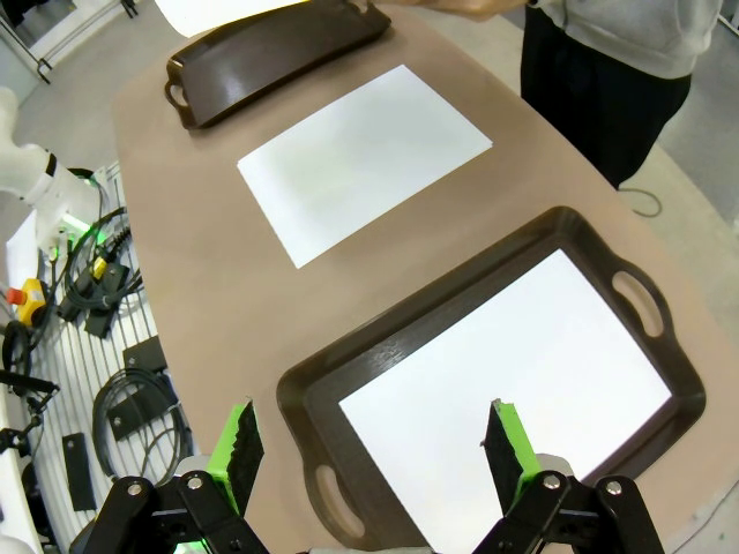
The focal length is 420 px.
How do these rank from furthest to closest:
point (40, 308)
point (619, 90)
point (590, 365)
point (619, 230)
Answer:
point (40, 308) → point (619, 90) → point (619, 230) → point (590, 365)

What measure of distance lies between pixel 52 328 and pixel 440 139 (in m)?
0.860

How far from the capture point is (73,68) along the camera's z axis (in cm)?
253.4

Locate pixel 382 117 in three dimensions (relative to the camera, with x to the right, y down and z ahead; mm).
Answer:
(17, -239, 560)

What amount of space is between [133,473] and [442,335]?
57.6 centimetres

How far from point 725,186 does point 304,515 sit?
201.0 cm

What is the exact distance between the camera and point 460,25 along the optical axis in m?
1.879

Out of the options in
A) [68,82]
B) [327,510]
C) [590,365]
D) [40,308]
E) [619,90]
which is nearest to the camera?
[327,510]

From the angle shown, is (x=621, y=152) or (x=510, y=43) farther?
(x=510, y=43)

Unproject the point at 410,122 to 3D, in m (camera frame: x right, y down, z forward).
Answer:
(0.055, -0.225, 0.547)

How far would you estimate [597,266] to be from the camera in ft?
1.376

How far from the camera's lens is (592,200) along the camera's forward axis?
0.459m

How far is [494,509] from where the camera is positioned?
356mm

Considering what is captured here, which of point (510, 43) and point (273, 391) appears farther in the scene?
point (510, 43)

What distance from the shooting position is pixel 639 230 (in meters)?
0.434

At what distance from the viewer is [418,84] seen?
1.878ft

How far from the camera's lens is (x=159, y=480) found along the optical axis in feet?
1.886

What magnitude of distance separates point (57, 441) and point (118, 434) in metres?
0.205

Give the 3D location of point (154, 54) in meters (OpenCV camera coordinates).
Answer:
(-1.463, -1.556, 2.242)

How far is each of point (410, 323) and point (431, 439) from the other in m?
0.123

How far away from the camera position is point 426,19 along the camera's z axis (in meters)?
1.950

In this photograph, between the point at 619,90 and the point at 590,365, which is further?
the point at 619,90

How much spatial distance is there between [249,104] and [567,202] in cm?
50.7
